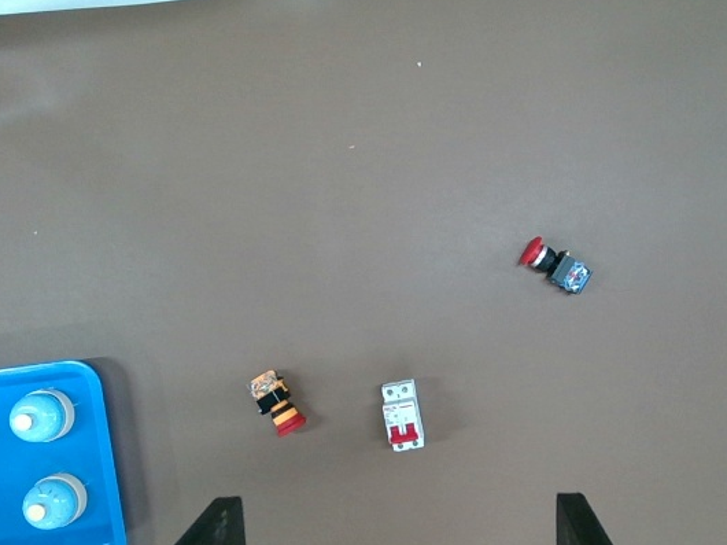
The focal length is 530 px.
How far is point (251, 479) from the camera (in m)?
0.66
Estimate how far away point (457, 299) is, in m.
0.65
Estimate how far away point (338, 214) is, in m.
0.65
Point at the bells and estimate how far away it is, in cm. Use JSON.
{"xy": [37, 415], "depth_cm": 61.6}
